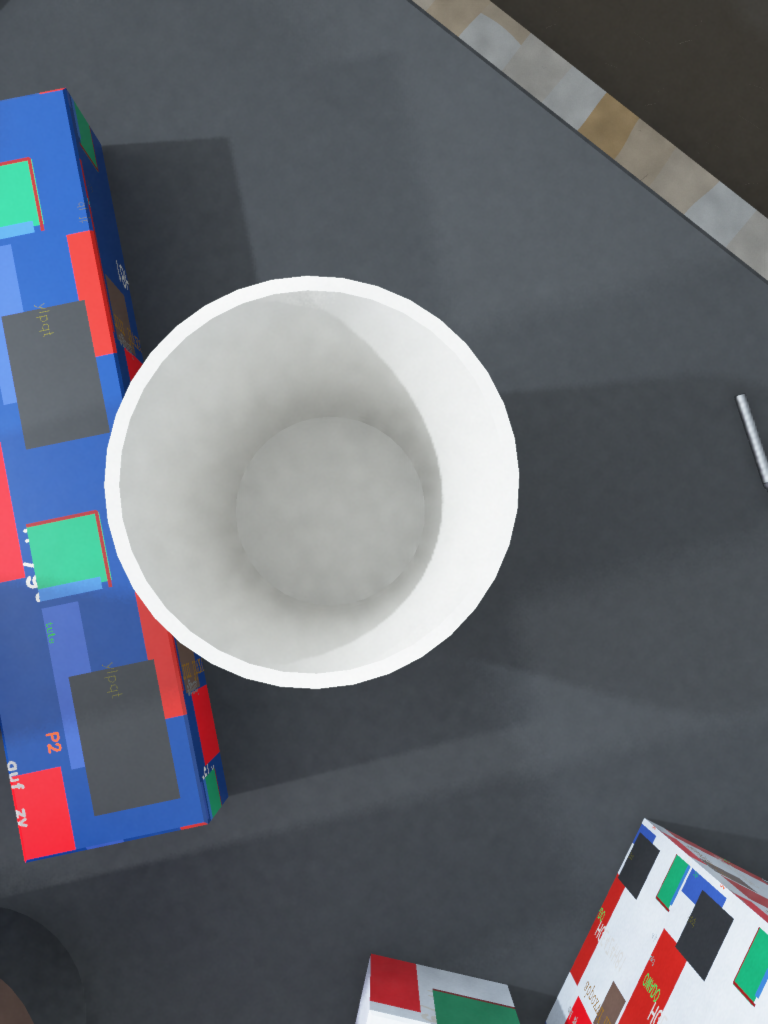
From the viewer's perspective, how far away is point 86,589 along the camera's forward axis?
28.3 centimetres

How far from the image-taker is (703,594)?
32.2 cm

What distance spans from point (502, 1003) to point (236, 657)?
0.447 ft

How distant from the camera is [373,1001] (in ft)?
0.912

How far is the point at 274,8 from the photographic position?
33.4 centimetres

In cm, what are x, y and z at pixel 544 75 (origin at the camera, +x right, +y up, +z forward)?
(13.7, 37.3, 95.6)

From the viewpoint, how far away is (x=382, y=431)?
32.1 centimetres

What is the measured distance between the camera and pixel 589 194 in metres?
0.331

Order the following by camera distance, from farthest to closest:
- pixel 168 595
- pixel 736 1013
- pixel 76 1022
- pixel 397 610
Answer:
pixel 76 1022 → pixel 397 610 → pixel 168 595 → pixel 736 1013

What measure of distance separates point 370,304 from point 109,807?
0.141 m

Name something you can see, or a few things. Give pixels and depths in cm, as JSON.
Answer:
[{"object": "box", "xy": [64, 584], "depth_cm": 28.3}]

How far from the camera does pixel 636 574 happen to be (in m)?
0.323

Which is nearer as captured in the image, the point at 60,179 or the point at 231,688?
the point at 60,179

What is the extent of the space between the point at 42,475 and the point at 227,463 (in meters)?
0.048

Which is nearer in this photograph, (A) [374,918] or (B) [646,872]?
(B) [646,872]

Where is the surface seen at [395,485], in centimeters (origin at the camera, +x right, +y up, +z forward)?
(0.3, 0.8, 32.0)

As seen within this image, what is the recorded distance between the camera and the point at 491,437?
238mm

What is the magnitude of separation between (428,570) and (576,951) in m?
0.121
